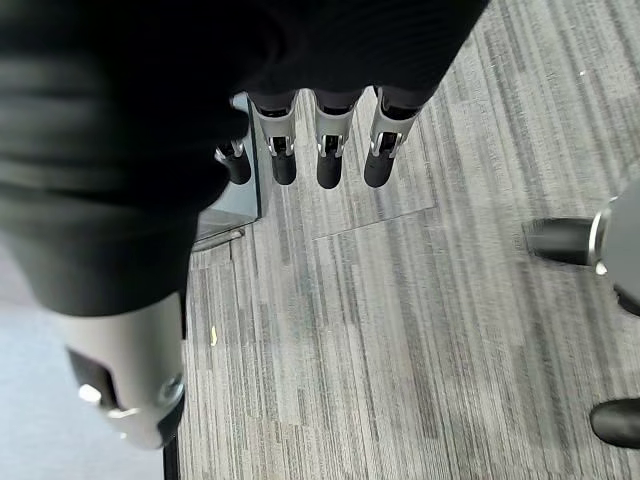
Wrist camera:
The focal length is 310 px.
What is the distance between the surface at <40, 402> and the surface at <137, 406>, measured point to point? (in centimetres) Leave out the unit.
111.1
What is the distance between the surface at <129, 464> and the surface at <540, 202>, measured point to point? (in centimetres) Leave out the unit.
130.1
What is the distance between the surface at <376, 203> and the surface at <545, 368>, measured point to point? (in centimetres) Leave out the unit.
42.3
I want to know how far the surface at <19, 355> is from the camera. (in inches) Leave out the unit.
33.3
